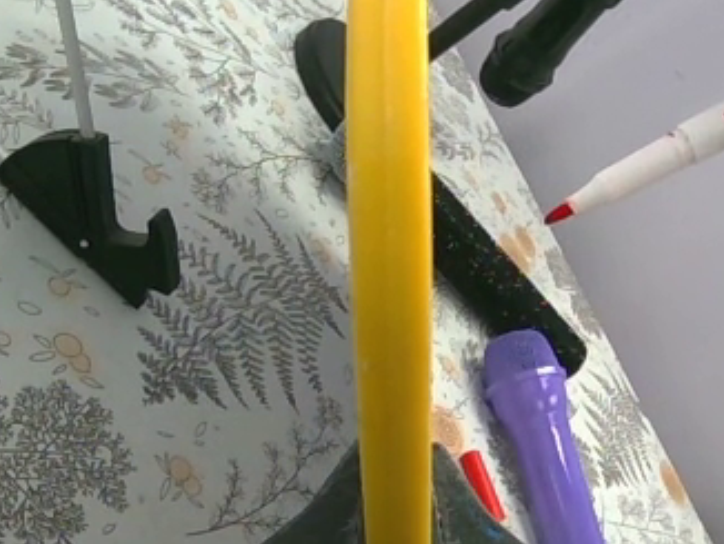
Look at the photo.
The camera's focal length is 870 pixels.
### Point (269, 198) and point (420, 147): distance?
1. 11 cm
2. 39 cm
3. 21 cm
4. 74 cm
2

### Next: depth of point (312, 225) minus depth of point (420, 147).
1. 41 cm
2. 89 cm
1

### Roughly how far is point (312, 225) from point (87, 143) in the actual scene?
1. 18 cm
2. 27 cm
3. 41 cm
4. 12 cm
1

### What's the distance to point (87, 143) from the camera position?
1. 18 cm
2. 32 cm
2

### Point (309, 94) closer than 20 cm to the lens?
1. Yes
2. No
2

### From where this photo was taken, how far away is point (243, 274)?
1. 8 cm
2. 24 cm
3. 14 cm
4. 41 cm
4

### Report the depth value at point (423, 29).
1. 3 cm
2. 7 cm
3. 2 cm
2

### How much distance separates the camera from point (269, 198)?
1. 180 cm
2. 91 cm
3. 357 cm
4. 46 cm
4

